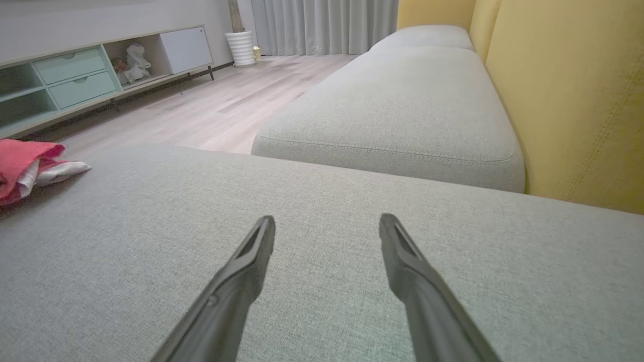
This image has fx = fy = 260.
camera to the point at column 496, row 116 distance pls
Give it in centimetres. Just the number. 55.4
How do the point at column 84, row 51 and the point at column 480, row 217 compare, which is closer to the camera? point at column 480, row 217
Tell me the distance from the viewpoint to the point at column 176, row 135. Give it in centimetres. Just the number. 157.1
